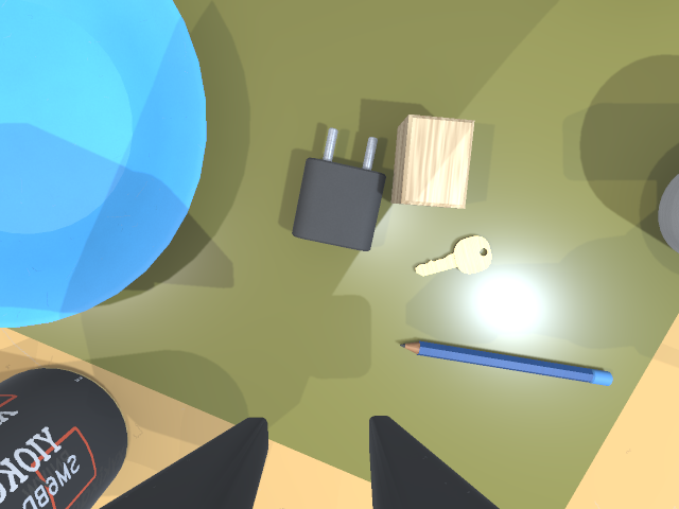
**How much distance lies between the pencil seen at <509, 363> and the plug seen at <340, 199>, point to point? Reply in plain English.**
I get 12.1 cm.

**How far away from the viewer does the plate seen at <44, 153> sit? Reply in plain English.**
Somewhere near 20.2 cm.

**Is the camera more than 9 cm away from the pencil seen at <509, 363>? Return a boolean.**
true

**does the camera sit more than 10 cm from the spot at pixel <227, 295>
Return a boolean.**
true

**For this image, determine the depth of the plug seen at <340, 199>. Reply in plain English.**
19.2 cm.

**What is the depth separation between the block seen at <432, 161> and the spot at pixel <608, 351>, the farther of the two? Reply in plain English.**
It's 4.7 cm deeper.

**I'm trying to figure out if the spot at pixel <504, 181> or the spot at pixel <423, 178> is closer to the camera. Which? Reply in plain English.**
The spot at pixel <423, 178> sits closer.

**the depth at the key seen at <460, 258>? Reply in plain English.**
The key seen at <460, 258> sits about 21.2 cm away.

